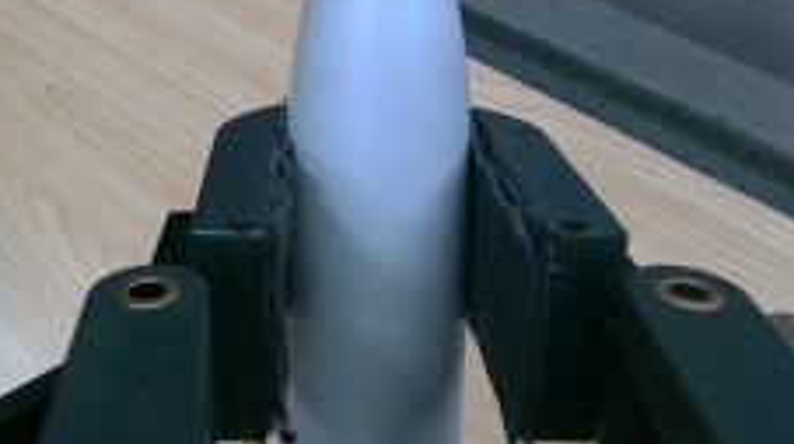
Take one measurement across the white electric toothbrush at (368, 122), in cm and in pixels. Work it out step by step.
Physical size ≈ 2.2 cm
Endpoints: (291, 121), (466, 124)
Apparent size = √((466 - 291)² + (124 - 121)²) = 175 px
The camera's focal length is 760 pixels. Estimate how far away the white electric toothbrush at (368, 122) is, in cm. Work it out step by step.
Distance = focal length × physical size / apparent size = 760 × 2.2 / 175 = 9.6 cm
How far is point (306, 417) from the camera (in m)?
0.10
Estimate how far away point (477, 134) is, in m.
0.10
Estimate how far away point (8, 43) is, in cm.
42.9
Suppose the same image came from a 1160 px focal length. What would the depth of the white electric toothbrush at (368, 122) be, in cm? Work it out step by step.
Distance = focal length × physical size / apparent size = 1160 × 2.2 / 175 = 14.6 cm
